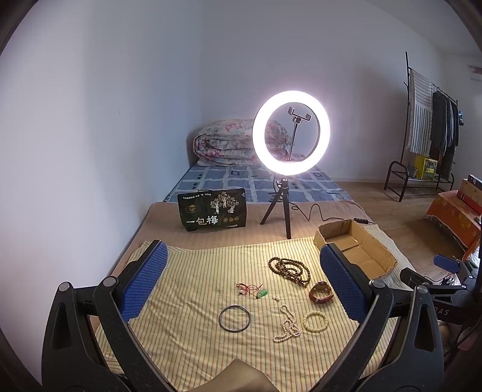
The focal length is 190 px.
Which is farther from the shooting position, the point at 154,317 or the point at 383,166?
the point at 383,166

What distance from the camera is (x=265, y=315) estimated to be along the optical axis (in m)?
0.349

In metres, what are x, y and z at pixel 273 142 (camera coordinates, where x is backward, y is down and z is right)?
(-1.298, -0.344, 0.232)

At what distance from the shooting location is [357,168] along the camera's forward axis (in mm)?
1902

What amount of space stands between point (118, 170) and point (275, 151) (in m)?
1.093

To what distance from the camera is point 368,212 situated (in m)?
1.328

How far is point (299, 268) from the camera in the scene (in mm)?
478

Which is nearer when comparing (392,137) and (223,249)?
(223,249)

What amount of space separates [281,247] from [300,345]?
327mm

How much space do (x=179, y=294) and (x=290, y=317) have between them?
0.275 m

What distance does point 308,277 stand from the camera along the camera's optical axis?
44.4 centimetres

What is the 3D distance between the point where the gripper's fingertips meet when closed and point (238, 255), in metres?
0.438

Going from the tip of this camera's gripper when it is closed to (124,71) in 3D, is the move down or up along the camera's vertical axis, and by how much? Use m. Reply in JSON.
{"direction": "up", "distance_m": 0.436}

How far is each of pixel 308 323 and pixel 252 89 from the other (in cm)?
176.2

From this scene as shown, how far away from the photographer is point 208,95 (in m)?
1.564

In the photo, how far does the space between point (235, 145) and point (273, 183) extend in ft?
1.453

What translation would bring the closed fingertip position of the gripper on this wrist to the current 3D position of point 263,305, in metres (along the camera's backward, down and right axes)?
(-0.243, 0.236, 0.051)

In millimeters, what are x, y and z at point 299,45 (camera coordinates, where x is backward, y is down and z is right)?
(-1356, -1424, 567)

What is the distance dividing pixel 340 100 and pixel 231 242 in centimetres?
183.3

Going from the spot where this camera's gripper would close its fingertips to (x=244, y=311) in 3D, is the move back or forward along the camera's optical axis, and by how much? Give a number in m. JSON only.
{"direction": "forward", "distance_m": 0.231}

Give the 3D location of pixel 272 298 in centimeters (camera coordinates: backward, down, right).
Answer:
(-39.3, 26.2, 7.4)

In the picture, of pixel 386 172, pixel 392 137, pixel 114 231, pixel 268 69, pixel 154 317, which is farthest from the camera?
pixel 386 172

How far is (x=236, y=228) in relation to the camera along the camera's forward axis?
663 millimetres

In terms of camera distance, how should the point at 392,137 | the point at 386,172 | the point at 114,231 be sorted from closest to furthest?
the point at 114,231 < the point at 392,137 < the point at 386,172

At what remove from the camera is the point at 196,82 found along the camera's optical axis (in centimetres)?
138.3

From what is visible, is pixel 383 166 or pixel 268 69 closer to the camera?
pixel 268 69

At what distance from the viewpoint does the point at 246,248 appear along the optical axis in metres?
0.565
